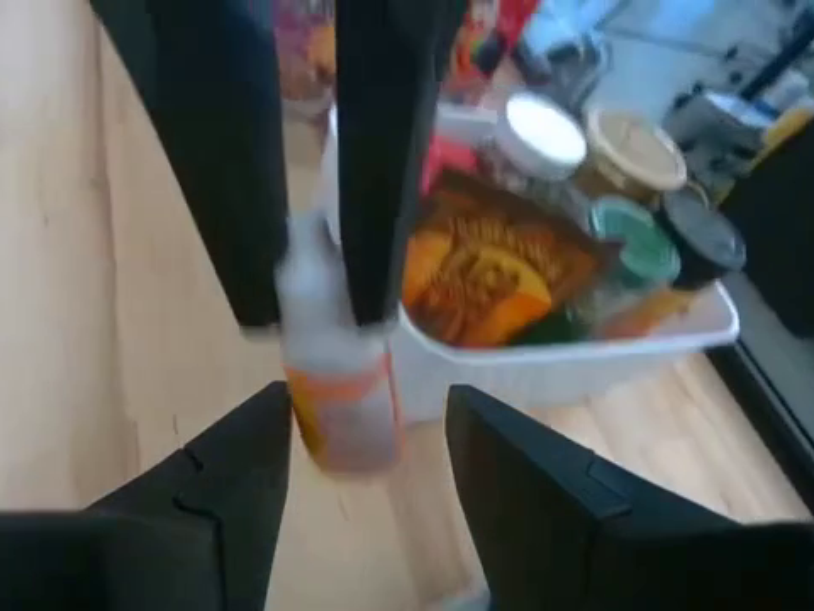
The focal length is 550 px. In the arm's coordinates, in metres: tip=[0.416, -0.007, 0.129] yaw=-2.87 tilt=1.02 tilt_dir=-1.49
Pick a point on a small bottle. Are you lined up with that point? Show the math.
Small bottle: at (336, 355)
Where the gripper would land, going straight down: (382, 402)
Gap right in the image ≈ -0.016 m
Gap up in the image ≈ -0.004 m
Image right, in the arm's axes = (cos(yaw), sin(yaw)) = (cos(-2.87), sin(-2.87)) = (-0.963, -0.268)
Image up, in the arm's axes = (-sin(yaw), cos(yaw)) = (0.268, -0.963)
Move = gap right × image right + gap up × image up = -0.016 × (-0.963, -0.268) + (-0.004) × (0.268, -0.963) = (0.014, 0.008) m
Target = tip + move = (0.416, -0.007) + (0.014, 0.008) = (0.430, 0.001) m
Distance to move = √(0.014² + 0.008²) = 0.016 m
Lined up (within 0.02 m)? 0.016 < 0.02, so yes
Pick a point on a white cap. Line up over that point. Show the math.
White cap: at (540, 134)
Where the gripper would land, going straight down: (382, 402)
Gap right in the image ≈ 0.103 m
Gap up in the image ≈ 0.173 m
Image right, in the arm's axes = (cos(yaw), sin(yaw)) = (cos(-2.87), sin(-2.87)) = (-0.963, -0.268)
Image up, in the arm's axes = (-sin(yaw), cos(yaw)) = (0.268, -0.963)
Move = gap right × image right + gap up × image up = 0.103 × (-0.963, -0.268) + 0.173 × (0.268, -0.963) = (-0.053, -0.194) m
Target = tip + move = (0.416, -0.007) + (-0.053, -0.194) = (0.363, -0.201) m
Distance to move = √((-0.053)² + (-0.194)²) = 0.201 m
Lined up to begin with (within 0.02 m)? 0.201 ≥ 0.02, so no
